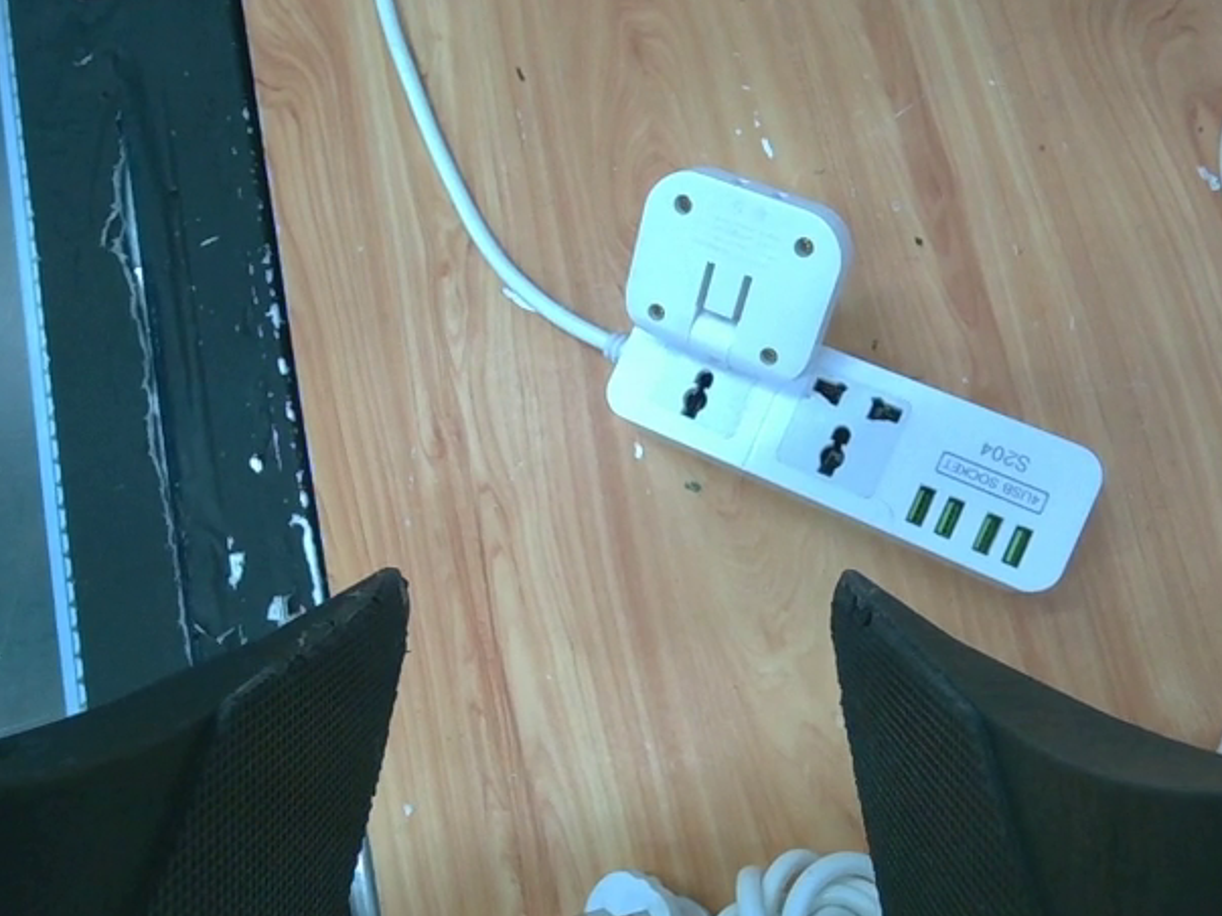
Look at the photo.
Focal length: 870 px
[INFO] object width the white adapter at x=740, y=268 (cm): 6
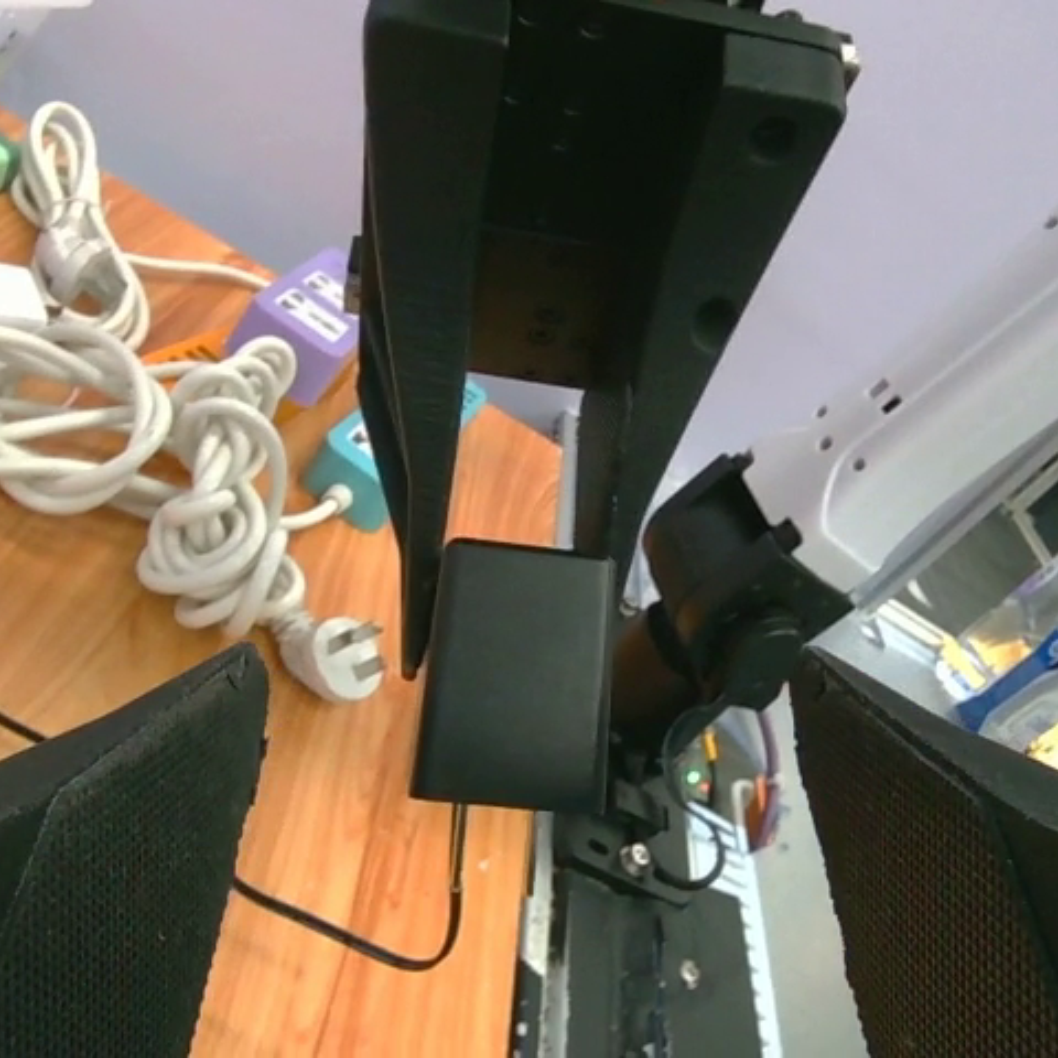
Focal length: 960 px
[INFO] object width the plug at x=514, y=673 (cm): 3
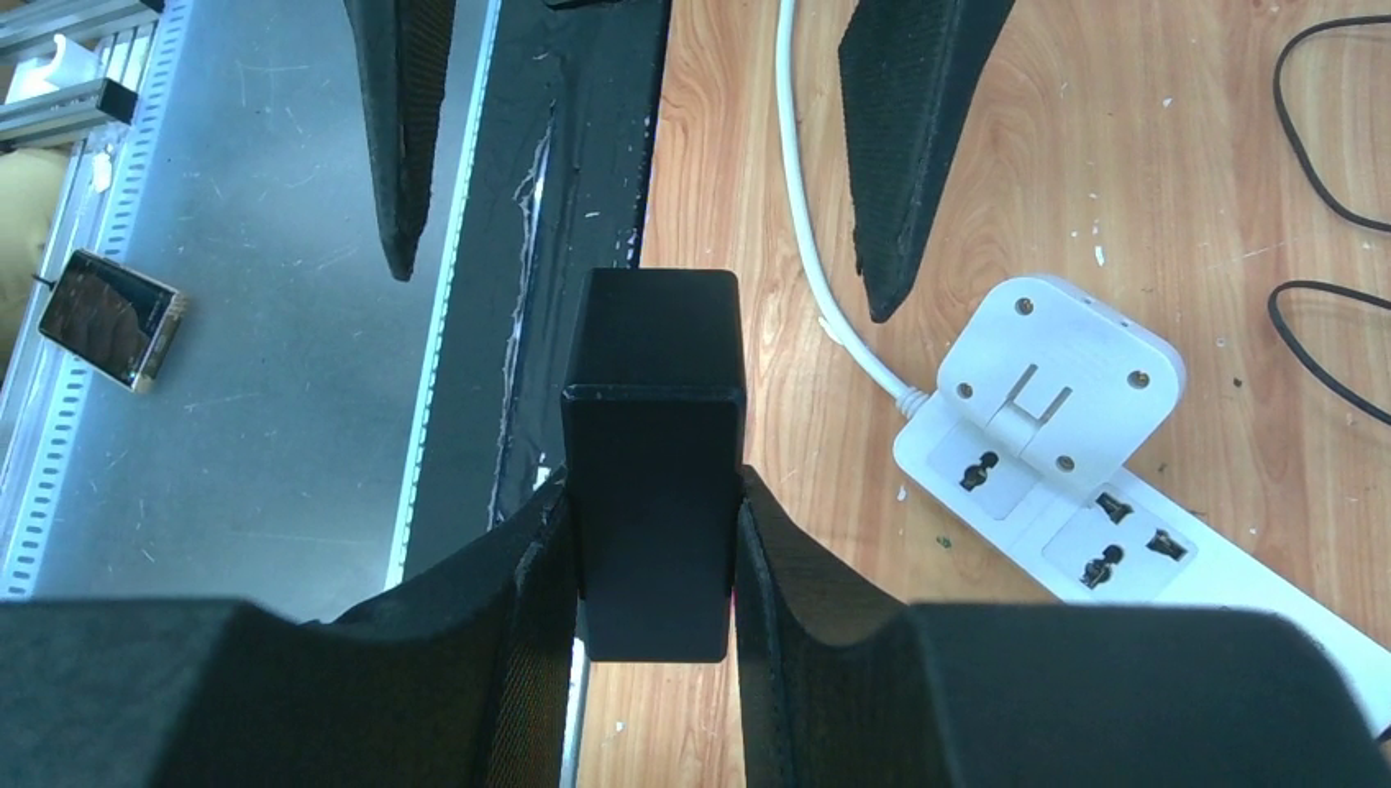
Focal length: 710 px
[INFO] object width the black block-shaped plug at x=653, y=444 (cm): 3
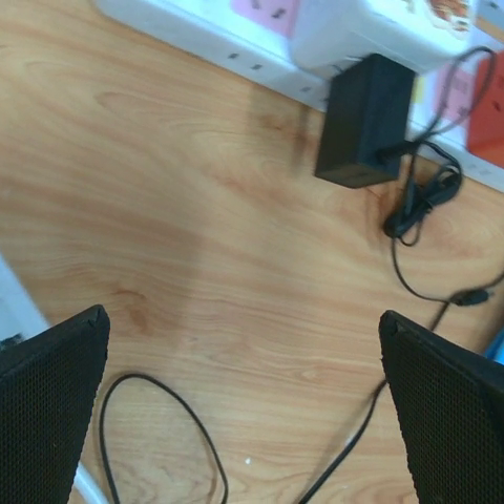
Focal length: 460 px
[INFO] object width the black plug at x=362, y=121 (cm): 4
